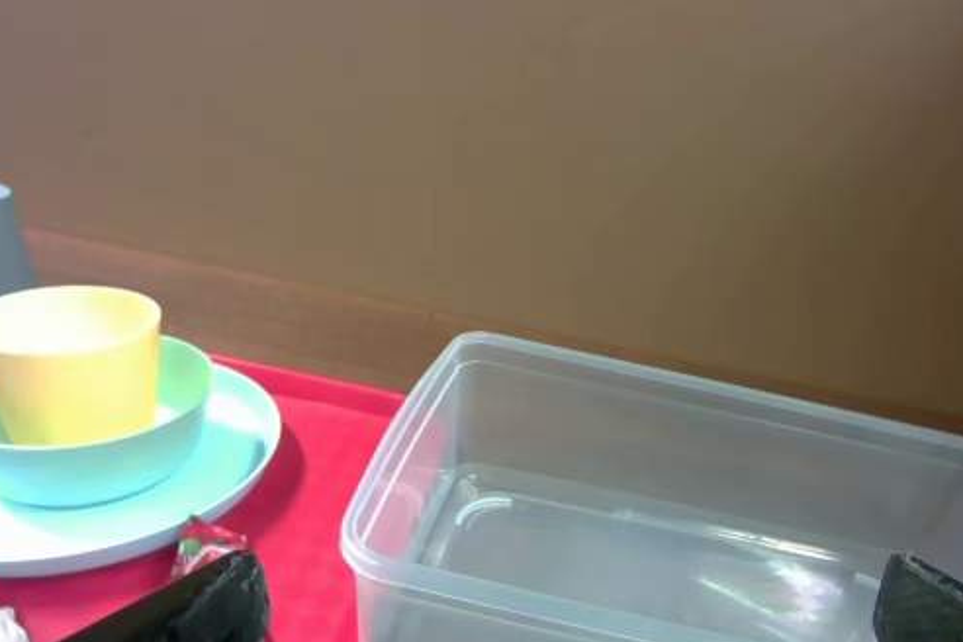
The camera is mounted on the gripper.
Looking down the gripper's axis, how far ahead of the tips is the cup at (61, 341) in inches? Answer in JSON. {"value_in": 7.7}
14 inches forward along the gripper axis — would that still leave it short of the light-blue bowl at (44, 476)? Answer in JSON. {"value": false}
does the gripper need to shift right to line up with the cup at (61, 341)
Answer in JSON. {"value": false}
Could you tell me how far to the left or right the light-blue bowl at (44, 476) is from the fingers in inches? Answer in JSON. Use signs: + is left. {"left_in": 9.8}
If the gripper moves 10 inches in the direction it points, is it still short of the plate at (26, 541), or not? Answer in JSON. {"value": false}
